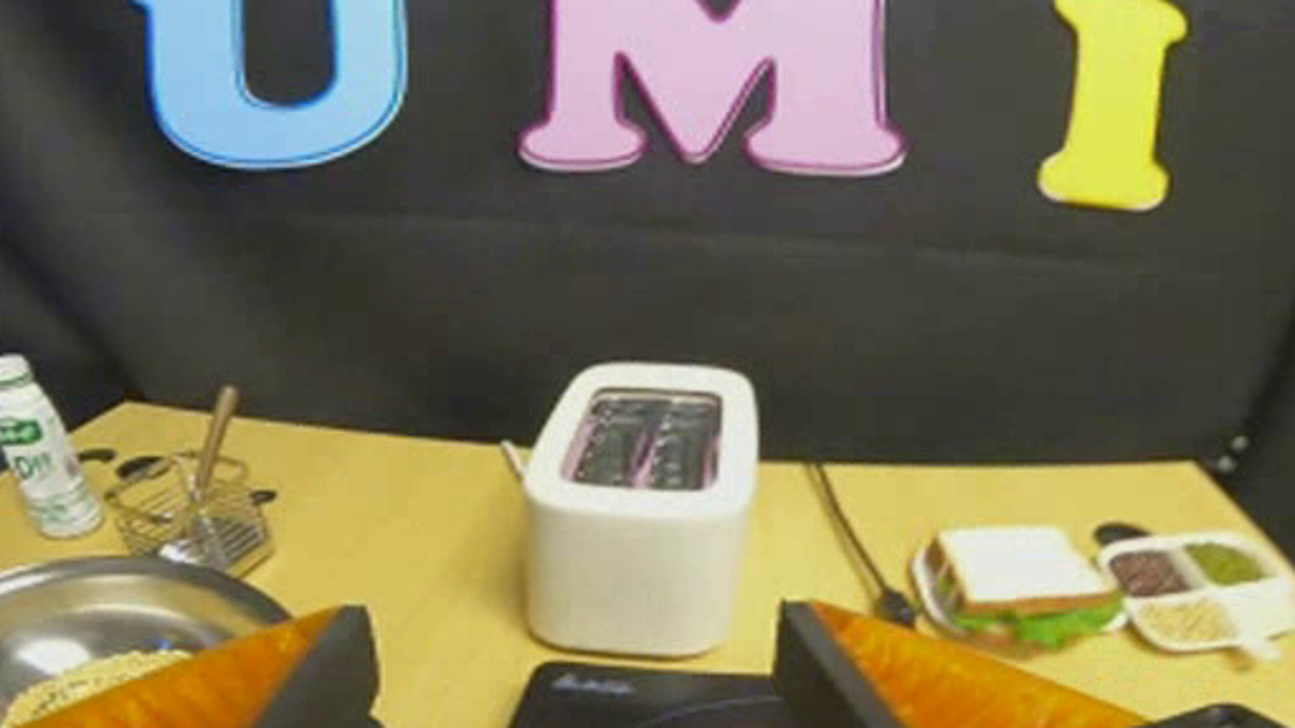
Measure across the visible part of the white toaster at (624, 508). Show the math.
Actual size: about 11.2 cm
Opposite edges: (531, 505), (752, 514)
Size in the image = sqrt((752 - 531)^2 + (514 - 505)^2) = 221 px
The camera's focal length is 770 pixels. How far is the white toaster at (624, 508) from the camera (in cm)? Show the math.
Distance = focal length * actual size / size in the image = 770 * 11.2 / 221 = 39.0 cm
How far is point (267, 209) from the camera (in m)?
0.777
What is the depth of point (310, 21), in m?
0.676
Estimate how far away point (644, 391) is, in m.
0.533
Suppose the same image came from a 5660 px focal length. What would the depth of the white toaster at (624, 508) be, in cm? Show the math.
Distance = focal length * actual size / size in the image = 5660 * 11.2 / 221 = 286.8 cm
